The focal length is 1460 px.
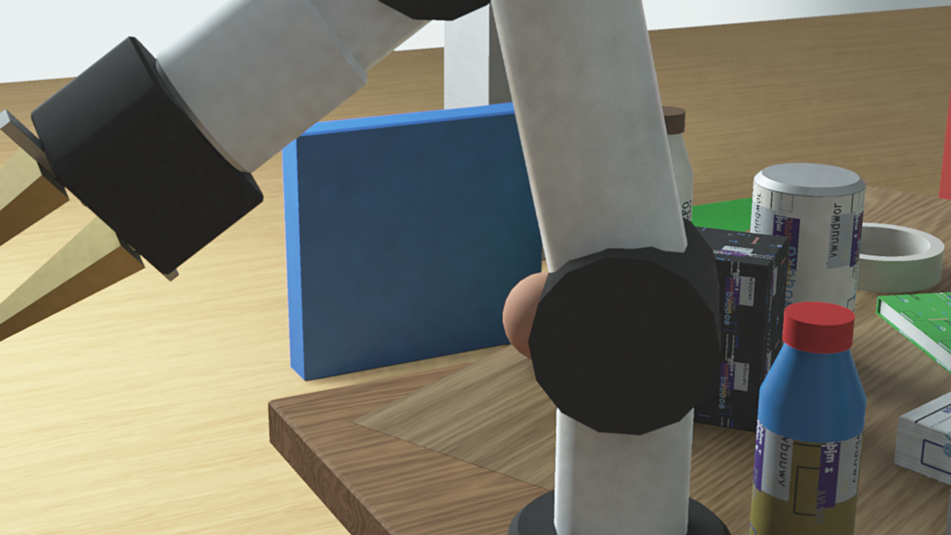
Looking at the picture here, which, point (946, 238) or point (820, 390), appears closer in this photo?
point (820, 390)

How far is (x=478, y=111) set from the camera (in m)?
2.518

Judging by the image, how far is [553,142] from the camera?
0.566 meters

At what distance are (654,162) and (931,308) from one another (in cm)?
47.3

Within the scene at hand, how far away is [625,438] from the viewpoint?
1.959ft

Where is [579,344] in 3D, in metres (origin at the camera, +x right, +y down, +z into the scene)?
(0.041, 0.030, 0.574)

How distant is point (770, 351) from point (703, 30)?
17.833ft

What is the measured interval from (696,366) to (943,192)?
2709 mm

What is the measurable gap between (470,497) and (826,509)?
0.615 feet

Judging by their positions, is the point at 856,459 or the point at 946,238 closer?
the point at 856,459

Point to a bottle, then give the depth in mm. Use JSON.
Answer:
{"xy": [810, 428], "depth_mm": 629}

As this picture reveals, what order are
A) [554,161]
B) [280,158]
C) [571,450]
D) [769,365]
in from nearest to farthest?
1. [554,161]
2. [571,450]
3. [769,365]
4. [280,158]

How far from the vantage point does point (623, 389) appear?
0.577m

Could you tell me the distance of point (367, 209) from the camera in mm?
2448

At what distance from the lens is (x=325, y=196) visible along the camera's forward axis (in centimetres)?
240.7

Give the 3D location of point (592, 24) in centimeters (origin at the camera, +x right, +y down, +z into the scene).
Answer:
(4.4, -9.1, 54.9)

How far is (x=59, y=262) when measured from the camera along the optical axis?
67.5 cm

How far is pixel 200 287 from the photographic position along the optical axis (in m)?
2.952
